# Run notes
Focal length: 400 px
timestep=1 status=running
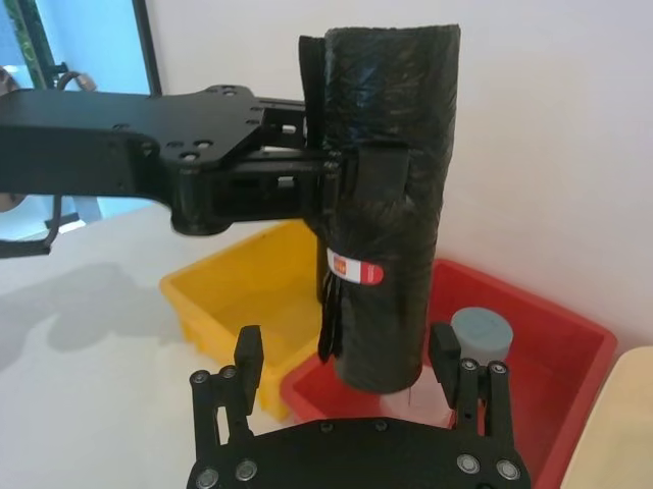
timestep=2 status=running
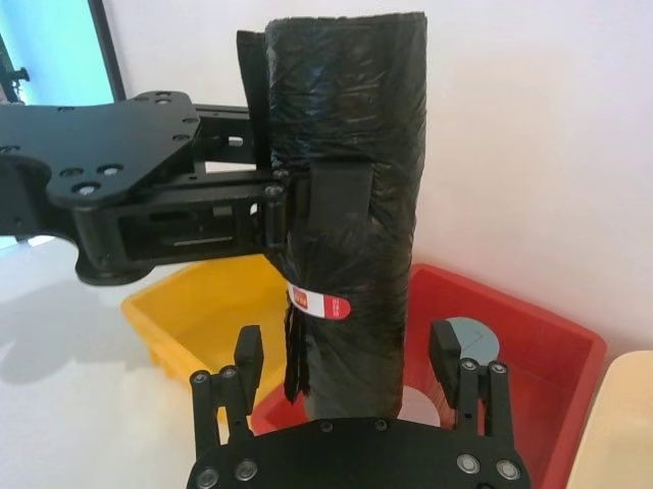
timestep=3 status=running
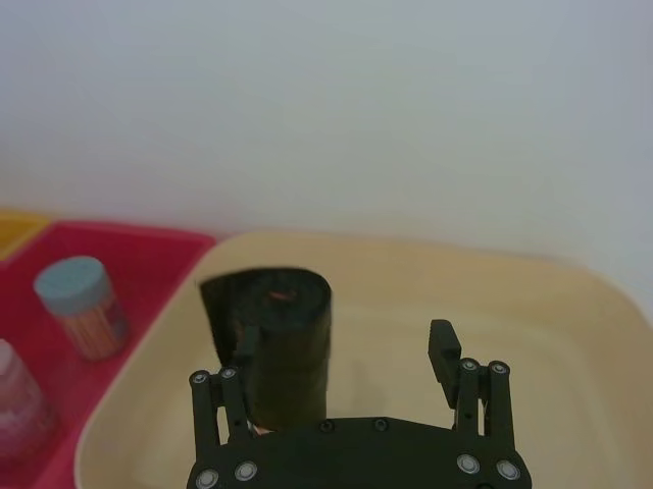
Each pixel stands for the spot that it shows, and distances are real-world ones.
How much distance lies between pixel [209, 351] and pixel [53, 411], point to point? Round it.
12 centimetres
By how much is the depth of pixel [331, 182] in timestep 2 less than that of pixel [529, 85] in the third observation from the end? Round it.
21 centimetres
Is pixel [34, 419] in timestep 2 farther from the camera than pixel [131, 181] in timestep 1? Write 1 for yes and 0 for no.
1
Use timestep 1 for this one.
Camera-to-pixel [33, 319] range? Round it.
45 centimetres
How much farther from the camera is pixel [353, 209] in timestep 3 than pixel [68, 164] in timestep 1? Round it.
24 centimetres
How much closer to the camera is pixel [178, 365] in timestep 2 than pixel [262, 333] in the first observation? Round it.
11 centimetres
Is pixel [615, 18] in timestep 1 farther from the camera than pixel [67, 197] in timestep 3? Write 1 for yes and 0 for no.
0
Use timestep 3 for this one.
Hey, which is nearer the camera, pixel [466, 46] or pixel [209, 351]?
pixel [466, 46]
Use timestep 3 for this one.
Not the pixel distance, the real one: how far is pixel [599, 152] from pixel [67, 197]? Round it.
51 centimetres
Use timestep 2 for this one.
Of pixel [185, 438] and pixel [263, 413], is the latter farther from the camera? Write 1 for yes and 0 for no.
0
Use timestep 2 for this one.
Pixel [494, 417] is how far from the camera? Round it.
11 centimetres
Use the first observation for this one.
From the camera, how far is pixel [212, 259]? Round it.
43 centimetres
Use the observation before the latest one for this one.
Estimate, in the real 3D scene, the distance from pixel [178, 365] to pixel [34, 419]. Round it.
15 centimetres
